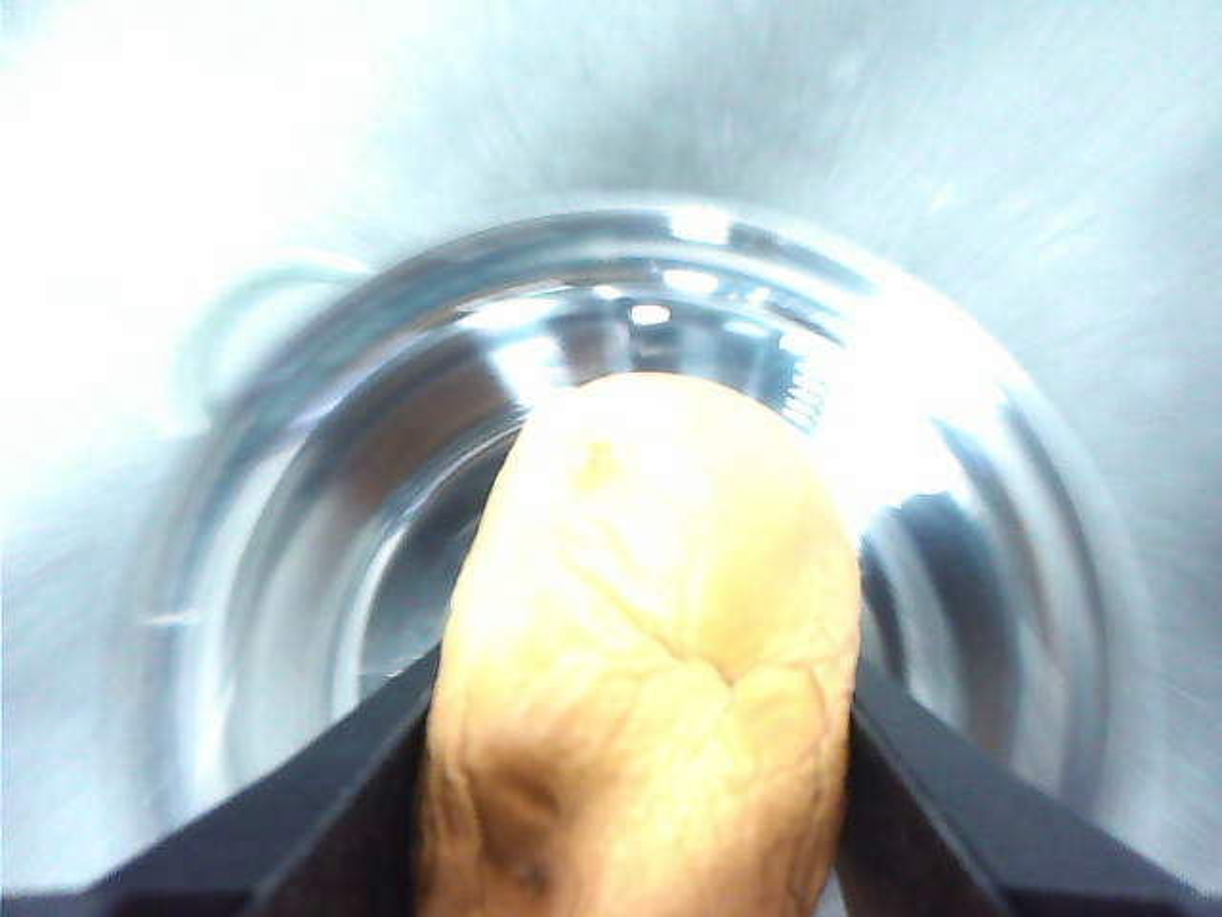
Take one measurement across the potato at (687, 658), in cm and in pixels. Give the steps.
Actual size ≈ 4.8 cm
Opposite edges: (445, 635), (852, 675)
Apparent size = √((852 − 445)² + (675 − 635)²) = 409 px
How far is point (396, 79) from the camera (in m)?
0.431
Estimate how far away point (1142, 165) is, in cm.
38.2
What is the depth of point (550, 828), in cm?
9.0
